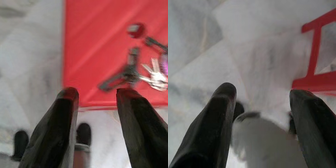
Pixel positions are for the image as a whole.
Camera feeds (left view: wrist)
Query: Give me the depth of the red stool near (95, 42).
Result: about 24.3 cm
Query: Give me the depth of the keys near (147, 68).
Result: about 22.9 cm
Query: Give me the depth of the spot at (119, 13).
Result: about 24.6 cm
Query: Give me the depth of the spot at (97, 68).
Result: about 23.7 cm
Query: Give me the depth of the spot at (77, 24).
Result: about 25.0 cm
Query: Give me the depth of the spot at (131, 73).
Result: about 22.8 cm
